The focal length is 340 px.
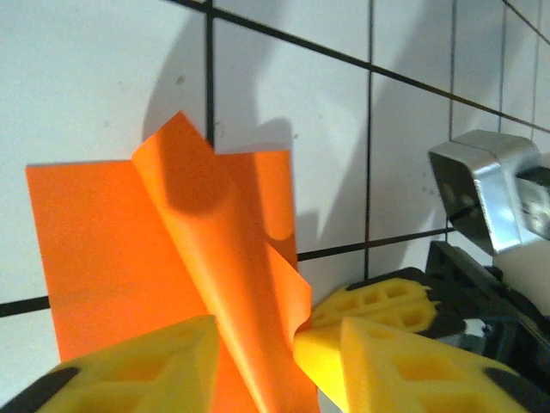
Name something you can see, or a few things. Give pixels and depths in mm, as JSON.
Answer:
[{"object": "paper", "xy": [112, 249], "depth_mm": 110}]

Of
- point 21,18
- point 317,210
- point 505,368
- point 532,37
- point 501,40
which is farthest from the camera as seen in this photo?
point 532,37

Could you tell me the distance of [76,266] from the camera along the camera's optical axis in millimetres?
104

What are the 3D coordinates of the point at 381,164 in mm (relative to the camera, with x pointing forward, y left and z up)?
(200, -63, 26)

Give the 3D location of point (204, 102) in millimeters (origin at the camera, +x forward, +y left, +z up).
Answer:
(128, 26, 40)

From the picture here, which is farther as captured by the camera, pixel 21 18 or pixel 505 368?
pixel 21 18

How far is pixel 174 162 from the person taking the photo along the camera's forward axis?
0.367 feet

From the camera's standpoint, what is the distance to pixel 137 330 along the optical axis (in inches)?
4.62

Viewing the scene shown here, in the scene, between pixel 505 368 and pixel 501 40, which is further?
pixel 501 40

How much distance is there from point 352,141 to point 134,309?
0.435ft

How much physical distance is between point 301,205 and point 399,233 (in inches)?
3.49

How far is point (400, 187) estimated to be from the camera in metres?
0.214

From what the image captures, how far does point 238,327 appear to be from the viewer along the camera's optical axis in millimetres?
130

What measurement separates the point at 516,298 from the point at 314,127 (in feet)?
0.388

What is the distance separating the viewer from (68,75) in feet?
0.328

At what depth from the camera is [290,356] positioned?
15.6 cm

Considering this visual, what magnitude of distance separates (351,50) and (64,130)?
0.465ft

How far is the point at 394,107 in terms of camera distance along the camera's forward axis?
0.205 m
